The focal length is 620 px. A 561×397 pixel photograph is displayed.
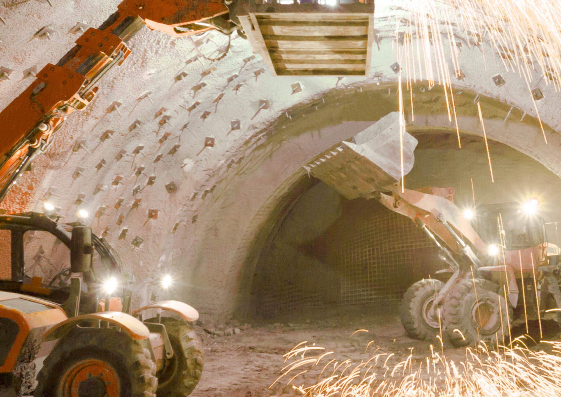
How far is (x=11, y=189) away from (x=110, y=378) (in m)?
3.57

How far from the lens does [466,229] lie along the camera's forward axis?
356 inches

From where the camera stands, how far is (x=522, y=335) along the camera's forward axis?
8.72 meters

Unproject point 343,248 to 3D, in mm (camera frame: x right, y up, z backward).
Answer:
(1347, -1050, -13560)

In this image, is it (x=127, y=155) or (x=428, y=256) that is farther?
(x=428, y=256)

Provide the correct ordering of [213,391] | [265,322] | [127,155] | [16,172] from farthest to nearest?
[265,322]
[127,155]
[213,391]
[16,172]

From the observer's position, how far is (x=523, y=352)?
826cm

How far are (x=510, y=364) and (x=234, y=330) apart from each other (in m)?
4.39

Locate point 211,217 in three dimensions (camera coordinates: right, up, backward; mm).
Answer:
(-1106, -300, -10036)

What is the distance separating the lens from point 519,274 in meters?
9.08

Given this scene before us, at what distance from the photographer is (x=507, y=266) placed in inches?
350

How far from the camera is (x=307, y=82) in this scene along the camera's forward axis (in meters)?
9.16

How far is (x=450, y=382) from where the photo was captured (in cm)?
642

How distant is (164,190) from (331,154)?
8.15 ft

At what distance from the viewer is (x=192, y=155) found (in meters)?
9.08

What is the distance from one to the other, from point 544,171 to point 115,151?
8785mm

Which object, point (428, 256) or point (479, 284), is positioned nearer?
point (479, 284)

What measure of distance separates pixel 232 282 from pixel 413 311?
3.01 m

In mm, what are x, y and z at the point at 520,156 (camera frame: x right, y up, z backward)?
(4887, 868, -12849)

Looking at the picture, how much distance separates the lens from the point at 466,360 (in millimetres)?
7813

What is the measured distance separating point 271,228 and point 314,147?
2.07 metres

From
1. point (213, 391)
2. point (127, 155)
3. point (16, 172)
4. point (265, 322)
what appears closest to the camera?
point (16, 172)

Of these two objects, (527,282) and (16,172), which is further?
(527,282)
